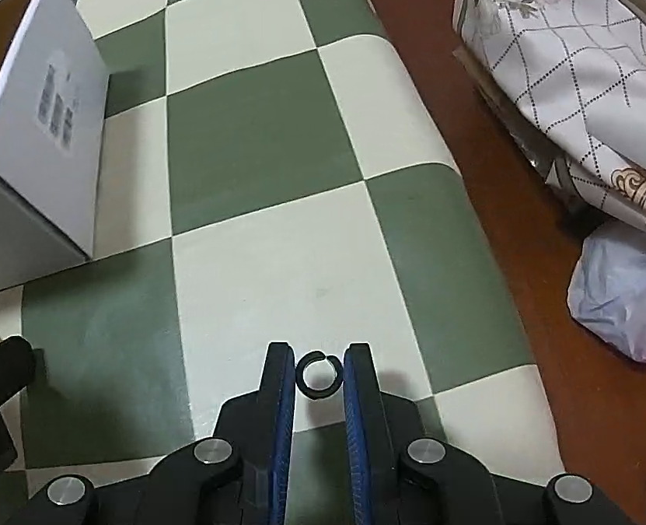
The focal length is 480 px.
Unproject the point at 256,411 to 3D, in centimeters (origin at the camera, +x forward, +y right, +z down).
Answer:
(8.9, -1.3, 2.9)

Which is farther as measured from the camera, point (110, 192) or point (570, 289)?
point (570, 289)

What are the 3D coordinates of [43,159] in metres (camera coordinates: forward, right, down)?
(0.151, -0.103, -0.037)

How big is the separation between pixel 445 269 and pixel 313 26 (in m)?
0.141

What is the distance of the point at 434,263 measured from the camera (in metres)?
0.156

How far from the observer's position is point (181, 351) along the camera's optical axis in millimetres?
157

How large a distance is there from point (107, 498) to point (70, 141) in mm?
156

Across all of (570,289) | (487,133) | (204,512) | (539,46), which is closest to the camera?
(204,512)

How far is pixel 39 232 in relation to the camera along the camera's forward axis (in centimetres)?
15.2

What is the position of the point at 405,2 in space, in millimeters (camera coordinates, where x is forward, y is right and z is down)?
(888, 175, -540)

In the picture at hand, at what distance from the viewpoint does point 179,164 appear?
7.55 inches

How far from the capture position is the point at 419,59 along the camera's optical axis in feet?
2.656

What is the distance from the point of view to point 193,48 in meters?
0.224

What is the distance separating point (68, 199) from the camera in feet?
0.543

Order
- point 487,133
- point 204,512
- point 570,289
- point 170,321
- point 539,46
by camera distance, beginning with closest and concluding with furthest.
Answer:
point 204,512 → point 170,321 → point 539,46 → point 570,289 → point 487,133

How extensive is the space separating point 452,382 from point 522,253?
53.8cm

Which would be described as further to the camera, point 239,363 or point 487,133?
point 487,133

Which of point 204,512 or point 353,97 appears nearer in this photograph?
point 204,512

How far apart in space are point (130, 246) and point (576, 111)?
0.487 meters

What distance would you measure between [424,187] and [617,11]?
594 mm

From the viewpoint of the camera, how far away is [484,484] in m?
0.065

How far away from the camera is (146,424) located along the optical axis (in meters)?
0.148

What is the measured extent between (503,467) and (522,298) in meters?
0.513
